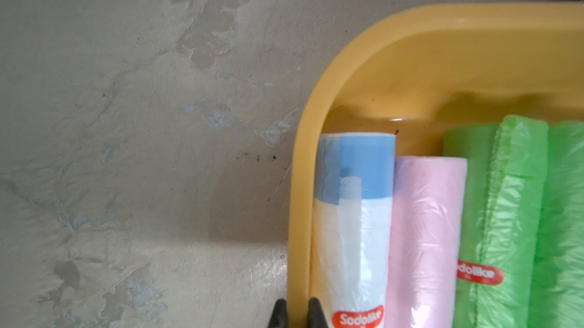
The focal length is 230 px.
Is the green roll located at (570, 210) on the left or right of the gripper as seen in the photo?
right
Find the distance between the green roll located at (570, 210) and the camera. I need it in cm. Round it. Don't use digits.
eleven centimetres
